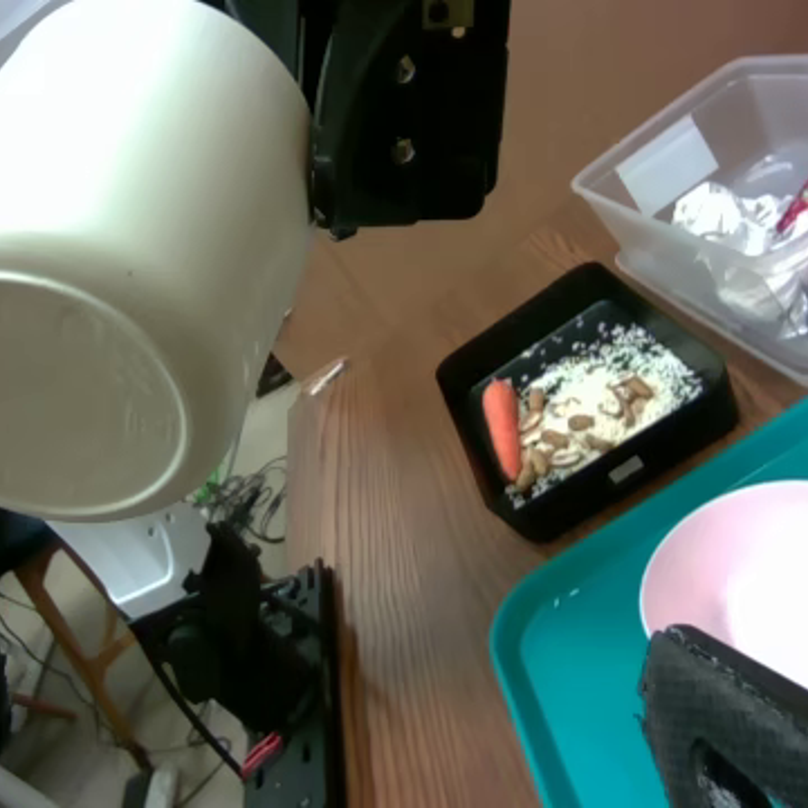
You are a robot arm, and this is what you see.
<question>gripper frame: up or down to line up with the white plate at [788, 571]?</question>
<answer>Down.</answer>
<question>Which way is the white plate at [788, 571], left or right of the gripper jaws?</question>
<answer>Right.</answer>
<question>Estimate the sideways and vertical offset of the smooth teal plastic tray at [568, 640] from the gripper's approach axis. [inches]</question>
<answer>5.7in right and 9.5in down.</answer>
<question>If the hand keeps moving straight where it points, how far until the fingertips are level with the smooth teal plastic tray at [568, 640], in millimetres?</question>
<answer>266mm.</answer>
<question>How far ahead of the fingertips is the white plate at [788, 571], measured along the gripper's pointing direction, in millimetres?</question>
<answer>231mm.</answer>
